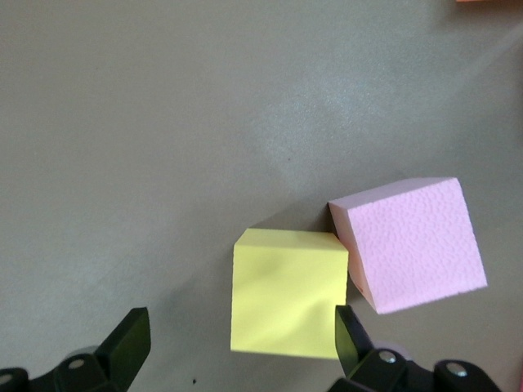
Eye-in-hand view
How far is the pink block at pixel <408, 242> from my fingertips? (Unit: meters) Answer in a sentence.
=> The gap between the jaw tips and the pink block at pixel <408, 242> is about 0.095 m.
